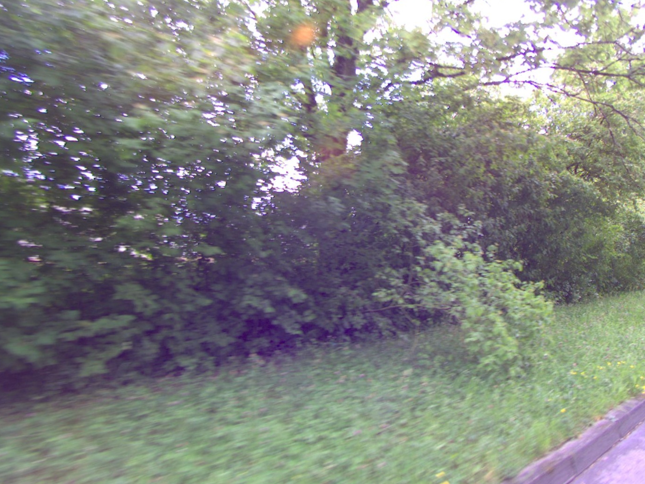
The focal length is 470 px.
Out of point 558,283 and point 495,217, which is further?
point 558,283

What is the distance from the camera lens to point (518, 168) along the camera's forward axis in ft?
25.8

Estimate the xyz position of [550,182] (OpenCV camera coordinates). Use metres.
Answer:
(4.90, -1.24, 10.01)

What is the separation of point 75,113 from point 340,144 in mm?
2887

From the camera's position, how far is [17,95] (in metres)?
3.41

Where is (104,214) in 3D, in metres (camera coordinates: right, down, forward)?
(-2.34, -0.28, 5.01)

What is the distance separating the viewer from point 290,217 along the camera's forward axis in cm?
551

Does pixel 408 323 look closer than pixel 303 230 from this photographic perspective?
No

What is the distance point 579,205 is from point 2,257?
1153 centimetres

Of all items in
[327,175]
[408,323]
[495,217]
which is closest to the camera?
[327,175]

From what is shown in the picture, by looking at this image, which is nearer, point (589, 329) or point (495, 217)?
point (589, 329)

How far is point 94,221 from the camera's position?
588 cm

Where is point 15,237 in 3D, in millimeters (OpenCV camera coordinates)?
(-2410, -35, 3673)

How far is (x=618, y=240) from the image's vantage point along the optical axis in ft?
45.8

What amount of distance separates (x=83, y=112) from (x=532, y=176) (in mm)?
7569

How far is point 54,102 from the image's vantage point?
364 cm

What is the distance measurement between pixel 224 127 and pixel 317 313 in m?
2.95

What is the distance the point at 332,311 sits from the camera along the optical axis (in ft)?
19.7

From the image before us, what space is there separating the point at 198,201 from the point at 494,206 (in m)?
5.91

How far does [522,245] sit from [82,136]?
29.8 ft

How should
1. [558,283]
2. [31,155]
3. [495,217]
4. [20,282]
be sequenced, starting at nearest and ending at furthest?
[20,282]
[31,155]
[495,217]
[558,283]

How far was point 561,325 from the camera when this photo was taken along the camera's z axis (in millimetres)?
6834

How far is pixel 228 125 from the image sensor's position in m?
3.64
